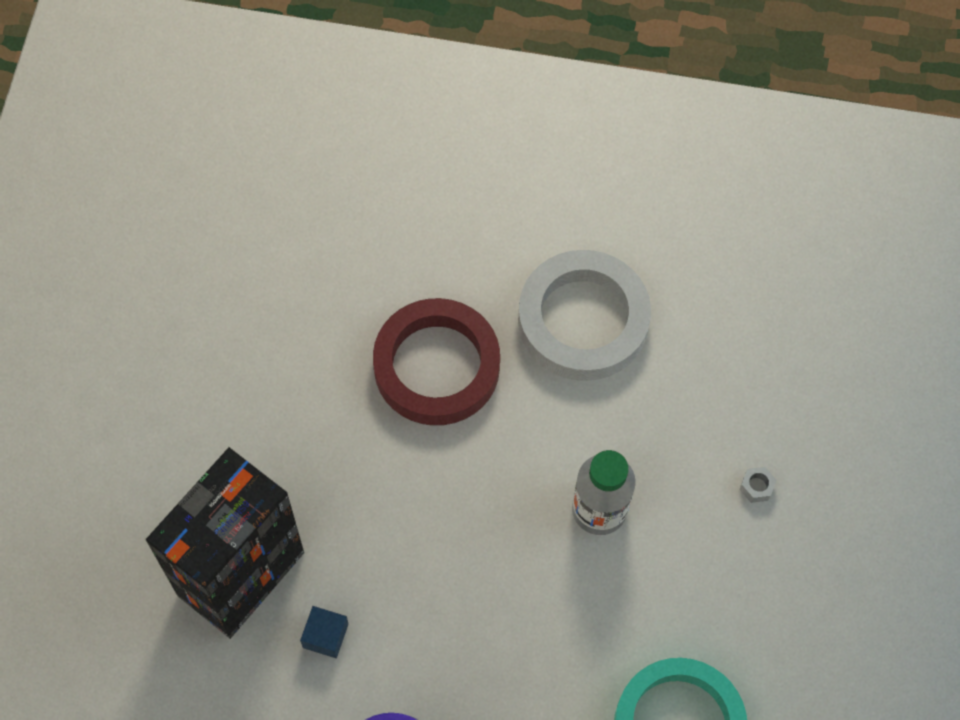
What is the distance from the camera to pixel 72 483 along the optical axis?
56.69 inches

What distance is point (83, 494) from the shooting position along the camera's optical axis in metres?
1.436

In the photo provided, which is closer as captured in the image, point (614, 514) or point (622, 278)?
point (614, 514)

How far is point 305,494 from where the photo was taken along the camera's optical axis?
1.438 m

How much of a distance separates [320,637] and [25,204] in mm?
490

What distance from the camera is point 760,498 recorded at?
4.698 ft

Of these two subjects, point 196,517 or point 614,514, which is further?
point 614,514

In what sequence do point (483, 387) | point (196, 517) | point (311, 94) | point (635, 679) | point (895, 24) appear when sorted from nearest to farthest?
point (196, 517), point (635, 679), point (483, 387), point (311, 94), point (895, 24)

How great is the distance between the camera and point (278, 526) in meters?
1.309

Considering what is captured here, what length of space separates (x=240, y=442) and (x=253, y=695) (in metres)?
0.216

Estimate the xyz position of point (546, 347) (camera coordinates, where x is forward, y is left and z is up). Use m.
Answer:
(1.467, -0.057, 0.011)

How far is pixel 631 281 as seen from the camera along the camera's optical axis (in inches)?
58.77

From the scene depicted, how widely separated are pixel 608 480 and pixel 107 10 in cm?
68.2

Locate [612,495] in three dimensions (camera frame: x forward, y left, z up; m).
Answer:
(1.354, -0.104, -0.107)

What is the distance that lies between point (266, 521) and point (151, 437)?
8.83 inches

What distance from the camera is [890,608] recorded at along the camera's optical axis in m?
1.406

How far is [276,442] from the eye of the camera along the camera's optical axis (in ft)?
4.778
